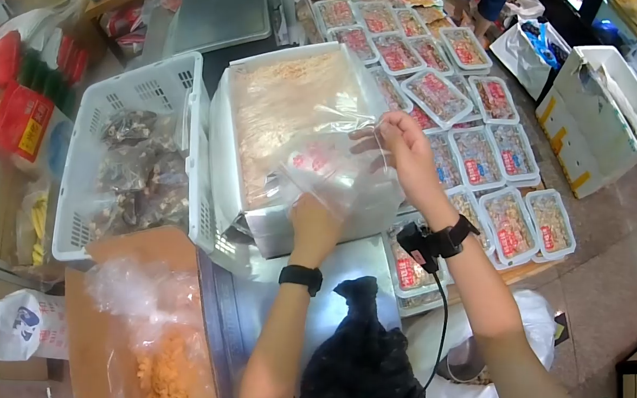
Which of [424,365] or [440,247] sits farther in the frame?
[424,365]

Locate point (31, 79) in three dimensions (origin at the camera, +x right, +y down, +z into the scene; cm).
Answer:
(-164.5, -68.5, 131.5)

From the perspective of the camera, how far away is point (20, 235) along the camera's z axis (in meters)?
1.121

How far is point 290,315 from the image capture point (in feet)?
1.277

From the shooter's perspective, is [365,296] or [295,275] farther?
[365,296]

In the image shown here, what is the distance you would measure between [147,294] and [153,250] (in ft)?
0.244

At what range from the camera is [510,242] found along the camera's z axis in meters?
0.668

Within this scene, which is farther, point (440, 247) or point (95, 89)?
point (95, 89)

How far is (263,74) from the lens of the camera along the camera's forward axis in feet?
2.380

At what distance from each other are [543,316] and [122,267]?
88.3 cm

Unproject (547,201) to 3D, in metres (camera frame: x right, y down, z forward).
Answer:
(0.576, 0.016, 0.693)

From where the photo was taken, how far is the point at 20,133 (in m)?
1.062

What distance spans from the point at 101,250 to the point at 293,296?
13.32 inches

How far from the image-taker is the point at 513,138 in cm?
77.0

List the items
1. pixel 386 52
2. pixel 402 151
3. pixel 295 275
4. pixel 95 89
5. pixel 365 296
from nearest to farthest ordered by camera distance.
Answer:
pixel 402 151 < pixel 295 275 < pixel 365 296 < pixel 95 89 < pixel 386 52

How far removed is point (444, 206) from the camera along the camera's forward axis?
0.369 metres

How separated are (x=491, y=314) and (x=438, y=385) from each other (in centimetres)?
38.7

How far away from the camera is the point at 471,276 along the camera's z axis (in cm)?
36.2

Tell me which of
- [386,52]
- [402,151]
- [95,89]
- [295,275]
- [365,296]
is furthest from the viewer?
[386,52]

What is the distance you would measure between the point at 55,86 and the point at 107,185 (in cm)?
160.5

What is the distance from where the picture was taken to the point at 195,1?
0.775m

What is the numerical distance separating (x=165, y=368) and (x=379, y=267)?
485 mm

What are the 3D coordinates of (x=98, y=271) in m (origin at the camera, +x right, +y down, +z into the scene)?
(-0.358, 0.127, 0.457)
